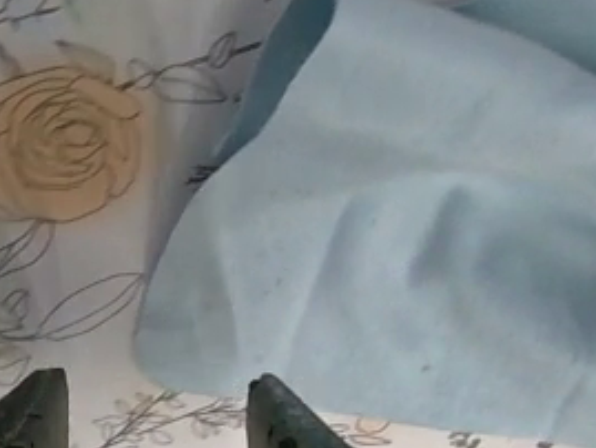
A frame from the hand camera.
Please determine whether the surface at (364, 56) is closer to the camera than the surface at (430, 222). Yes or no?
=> Yes
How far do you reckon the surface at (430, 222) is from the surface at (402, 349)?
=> 1.1 inches
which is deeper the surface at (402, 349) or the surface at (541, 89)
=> The surface at (402, 349)
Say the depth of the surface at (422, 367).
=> 6.9 inches
